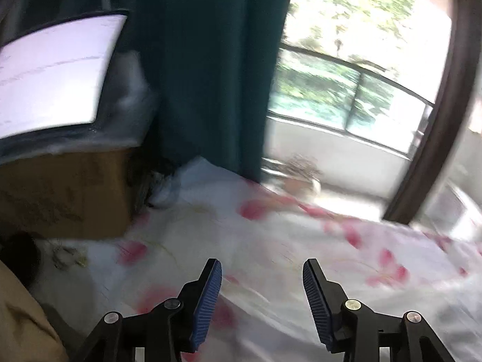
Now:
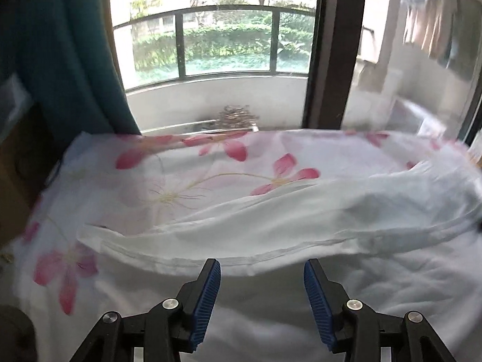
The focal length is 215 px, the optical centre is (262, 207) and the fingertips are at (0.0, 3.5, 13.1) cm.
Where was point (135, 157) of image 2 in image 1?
[262, 211]
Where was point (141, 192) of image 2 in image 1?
[271, 252]
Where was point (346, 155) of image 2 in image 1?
[425, 258]
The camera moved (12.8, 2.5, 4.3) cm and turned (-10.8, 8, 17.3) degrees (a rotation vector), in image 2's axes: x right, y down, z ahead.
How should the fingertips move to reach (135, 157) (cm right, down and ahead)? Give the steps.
In image 1: (262, 211)
Lens distortion: too large to triangulate
Depth by eye ≈ 25.7 cm
Right of the camera ≈ -17.7 cm
Down from the camera ≈ -6.9 cm
From the fingertips = (right, down, depth) - fingertips = (-17.7, -6.9, 25.7) - (0.0, 3.5, 13.1) = (-17.7, -10.4, 12.6) cm
Between the fingers? no
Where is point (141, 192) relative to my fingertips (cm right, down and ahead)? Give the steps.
In image 1: (271, 252)
Lens distortion: too large to triangulate
Depth by eye ≈ 22.0 cm
Right of the camera ≈ -14.0 cm
Down from the camera ≈ -1.8 cm
From the fingertips = (right, down, depth) - fingertips = (-14.0, -1.8, 22.0) - (0.0, 3.5, 13.1) = (-14.0, -5.3, 8.9) cm
Between the fingers? no
